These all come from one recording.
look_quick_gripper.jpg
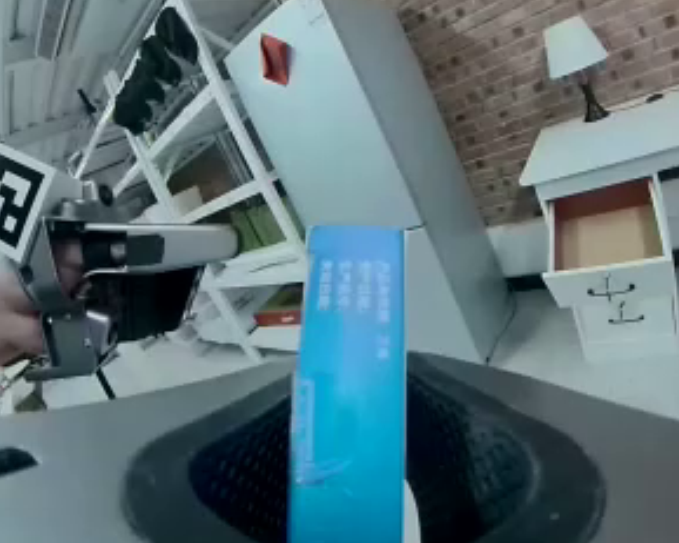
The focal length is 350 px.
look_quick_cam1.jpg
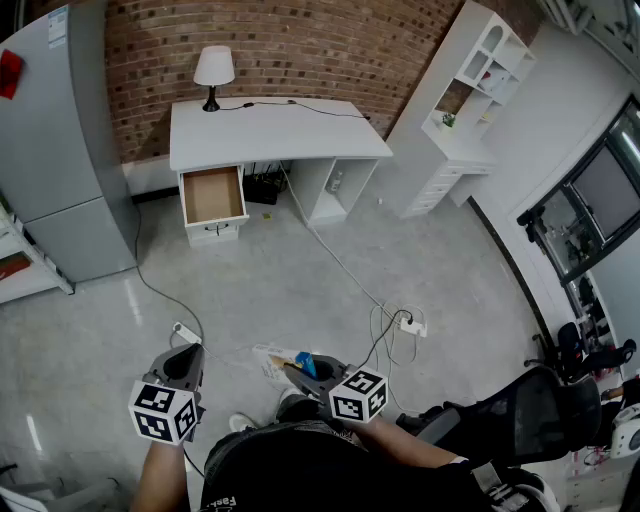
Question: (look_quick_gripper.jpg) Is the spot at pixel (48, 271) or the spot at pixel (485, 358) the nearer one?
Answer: the spot at pixel (48, 271)

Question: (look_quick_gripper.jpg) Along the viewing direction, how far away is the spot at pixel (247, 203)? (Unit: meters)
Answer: 2.10 m

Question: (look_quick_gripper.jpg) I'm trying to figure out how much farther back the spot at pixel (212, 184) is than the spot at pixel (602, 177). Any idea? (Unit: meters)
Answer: 1.91 m

